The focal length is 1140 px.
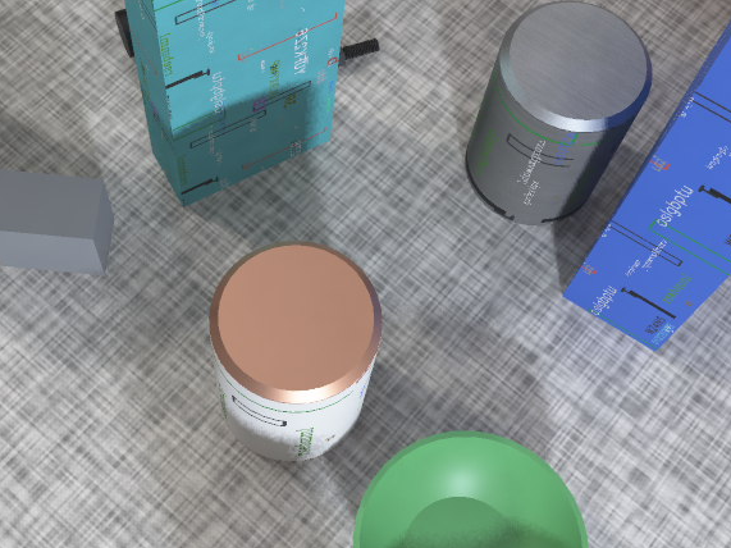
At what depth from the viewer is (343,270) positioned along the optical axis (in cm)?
49.1

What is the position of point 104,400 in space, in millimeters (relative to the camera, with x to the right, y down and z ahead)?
(-132, 64, 572)

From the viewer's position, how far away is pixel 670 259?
1.728 feet

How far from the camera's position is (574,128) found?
20.94 inches

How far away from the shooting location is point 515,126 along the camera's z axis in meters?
0.551

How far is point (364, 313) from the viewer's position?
1.589 feet

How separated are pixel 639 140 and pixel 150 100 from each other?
282mm

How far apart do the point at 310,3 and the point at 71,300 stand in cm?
20.4

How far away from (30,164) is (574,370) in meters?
0.314

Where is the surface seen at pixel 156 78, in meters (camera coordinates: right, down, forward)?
(-0.095, -0.089, 0.516)

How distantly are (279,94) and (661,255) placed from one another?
20.0cm

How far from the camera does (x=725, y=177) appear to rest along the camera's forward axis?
0.457 m

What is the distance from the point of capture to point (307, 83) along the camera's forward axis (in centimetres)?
57.1

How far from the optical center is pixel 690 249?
51.1 cm

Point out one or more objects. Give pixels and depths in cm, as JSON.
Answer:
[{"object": "block", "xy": [50, 222], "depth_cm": 55.8}, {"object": "can", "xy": [556, 110], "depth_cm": 53.1}, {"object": "bolt", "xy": [357, 50], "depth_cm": 65.5}]
